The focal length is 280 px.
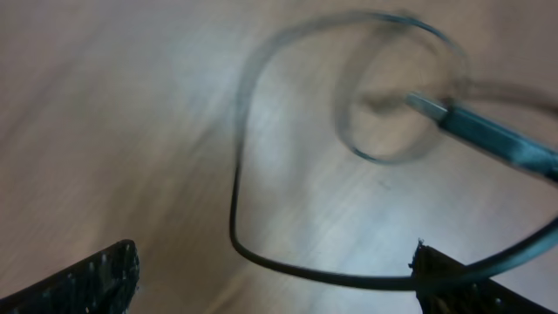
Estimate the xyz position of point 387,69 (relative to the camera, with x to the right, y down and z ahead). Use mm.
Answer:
(98, -80, 258)

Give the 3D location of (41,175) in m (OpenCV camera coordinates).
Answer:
(-0.187, 0.014, 0.220)

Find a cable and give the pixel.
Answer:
(235,192)

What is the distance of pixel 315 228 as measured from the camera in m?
0.258

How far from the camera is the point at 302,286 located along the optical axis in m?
0.260

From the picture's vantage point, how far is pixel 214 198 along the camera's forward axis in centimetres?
24.2

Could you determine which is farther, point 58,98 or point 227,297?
point 227,297

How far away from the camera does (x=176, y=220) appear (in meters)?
0.238

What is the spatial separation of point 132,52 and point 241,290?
0.219 metres

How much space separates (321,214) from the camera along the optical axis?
258 millimetres

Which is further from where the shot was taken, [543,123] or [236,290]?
[543,123]

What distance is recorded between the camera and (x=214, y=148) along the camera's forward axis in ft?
0.785

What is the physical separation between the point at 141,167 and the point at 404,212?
0.789 ft

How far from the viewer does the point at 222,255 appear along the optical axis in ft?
0.808

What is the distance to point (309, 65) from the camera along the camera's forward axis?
24.7cm

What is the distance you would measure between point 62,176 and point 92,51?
0.102 m

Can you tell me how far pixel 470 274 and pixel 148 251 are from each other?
0.768ft

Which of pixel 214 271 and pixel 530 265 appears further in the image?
pixel 530 265
